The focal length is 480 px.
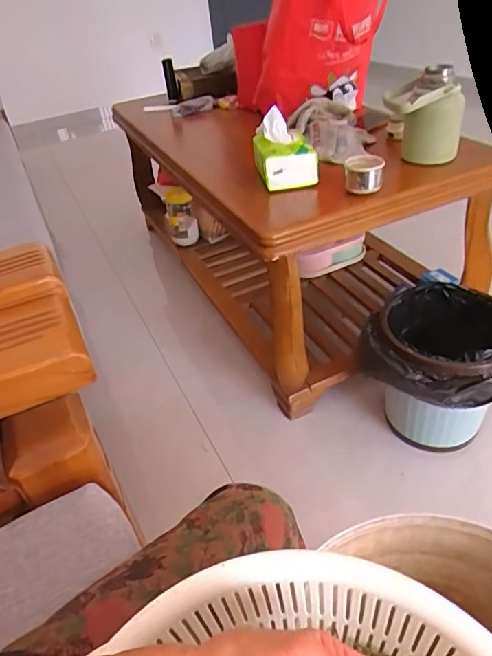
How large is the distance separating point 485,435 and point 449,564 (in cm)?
50.1

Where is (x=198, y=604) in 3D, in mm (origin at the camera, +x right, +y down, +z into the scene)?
(-29, 167, 291)

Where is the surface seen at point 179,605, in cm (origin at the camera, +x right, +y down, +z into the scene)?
(-4.0, 16.6, 28.8)

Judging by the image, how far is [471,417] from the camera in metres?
0.856

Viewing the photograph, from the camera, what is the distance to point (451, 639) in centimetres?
26.0

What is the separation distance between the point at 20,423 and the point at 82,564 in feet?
0.535

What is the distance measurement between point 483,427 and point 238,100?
105.0cm

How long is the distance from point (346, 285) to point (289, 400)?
1.594 feet

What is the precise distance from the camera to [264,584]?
294mm

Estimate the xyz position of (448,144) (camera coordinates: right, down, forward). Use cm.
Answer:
(37.2, -33.6, 88.3)

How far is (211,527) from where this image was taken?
40.4 cm

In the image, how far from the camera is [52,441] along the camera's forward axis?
0.465 metres

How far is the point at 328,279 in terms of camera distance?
52.60 inches

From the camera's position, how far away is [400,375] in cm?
80.3

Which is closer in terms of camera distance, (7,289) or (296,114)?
(7,289)

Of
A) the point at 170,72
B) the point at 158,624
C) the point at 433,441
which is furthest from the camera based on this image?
the point at 170,72

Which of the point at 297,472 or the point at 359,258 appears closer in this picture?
the point at 297,472

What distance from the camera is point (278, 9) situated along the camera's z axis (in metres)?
1.034

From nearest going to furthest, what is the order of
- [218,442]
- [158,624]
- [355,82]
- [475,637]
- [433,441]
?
[475,637] < [158,624] < [433,441] < [218,442] < [355,82]

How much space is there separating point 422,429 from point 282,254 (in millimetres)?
429

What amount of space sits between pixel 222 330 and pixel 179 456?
1.421ft

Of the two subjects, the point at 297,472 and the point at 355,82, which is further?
the point at 355,82

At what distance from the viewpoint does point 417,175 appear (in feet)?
3.020
